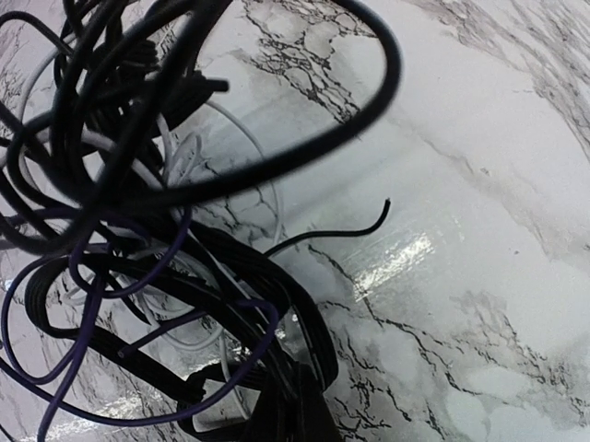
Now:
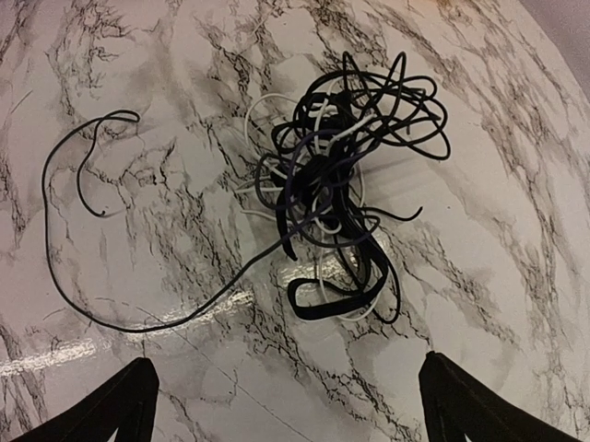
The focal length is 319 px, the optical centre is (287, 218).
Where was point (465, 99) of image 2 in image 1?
[499, 55]
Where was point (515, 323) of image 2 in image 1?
out of view
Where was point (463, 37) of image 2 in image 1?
out of view
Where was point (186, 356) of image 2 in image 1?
out of view
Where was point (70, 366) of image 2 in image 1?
out of view
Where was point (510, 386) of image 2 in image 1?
out of view
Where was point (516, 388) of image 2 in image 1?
out of view
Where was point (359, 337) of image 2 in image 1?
out of view
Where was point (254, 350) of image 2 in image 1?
out of view
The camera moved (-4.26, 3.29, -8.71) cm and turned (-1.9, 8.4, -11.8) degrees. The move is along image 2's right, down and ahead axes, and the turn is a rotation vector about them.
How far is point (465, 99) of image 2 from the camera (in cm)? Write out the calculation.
Match in image 1: (499, 55)
Lens distortion: too large to triangulate
Estimated depth ~ 22.0 cm
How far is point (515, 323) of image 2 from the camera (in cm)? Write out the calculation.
Match in image 1: out of view, so can't triangulate
Estimated depth ~ 18.3 cm
